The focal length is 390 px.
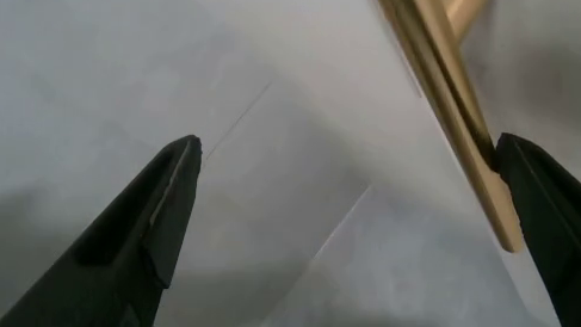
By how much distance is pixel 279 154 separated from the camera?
725 millimetres

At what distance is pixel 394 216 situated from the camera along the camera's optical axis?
889 millimetres

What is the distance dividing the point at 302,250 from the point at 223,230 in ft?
0.67

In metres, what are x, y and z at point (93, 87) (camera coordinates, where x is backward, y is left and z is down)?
(-0.539, 0.262, -0.102)

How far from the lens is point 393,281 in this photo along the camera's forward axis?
2.719 ft

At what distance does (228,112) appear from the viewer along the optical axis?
0.64 meters

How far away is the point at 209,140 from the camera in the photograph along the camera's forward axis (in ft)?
2.13

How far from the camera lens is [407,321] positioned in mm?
773

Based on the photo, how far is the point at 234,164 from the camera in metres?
0.69

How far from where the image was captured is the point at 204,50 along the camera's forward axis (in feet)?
1.89

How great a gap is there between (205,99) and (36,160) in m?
0.24

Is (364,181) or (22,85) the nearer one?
(22,85)

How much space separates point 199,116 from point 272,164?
0.555 ft

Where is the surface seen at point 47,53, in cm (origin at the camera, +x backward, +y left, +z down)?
(-49.9, 29.9, -13.6)

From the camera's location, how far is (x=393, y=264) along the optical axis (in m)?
0.84

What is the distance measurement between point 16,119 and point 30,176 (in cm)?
8.2

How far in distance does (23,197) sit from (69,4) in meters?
0.27

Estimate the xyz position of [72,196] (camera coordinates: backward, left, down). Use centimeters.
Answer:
(-59.5, 31.9, 4.8)

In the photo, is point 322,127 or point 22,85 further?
point 322,127

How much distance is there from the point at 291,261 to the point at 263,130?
0.33 meters

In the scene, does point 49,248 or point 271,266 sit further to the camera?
point 271,266
